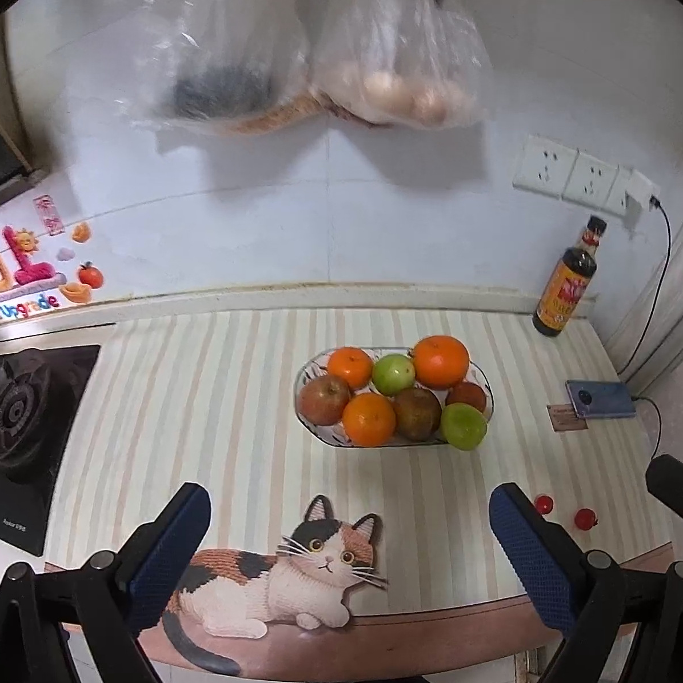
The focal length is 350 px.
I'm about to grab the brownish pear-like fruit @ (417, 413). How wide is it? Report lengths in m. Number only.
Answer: 0.058
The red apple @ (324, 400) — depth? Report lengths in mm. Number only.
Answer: 420
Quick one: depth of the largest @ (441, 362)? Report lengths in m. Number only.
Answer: 0.450
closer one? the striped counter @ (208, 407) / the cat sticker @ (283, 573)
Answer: cat sticker
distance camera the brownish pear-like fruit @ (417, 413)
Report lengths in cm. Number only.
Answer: 41.9
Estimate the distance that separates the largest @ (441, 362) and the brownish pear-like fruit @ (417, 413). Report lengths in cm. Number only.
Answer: 8.1
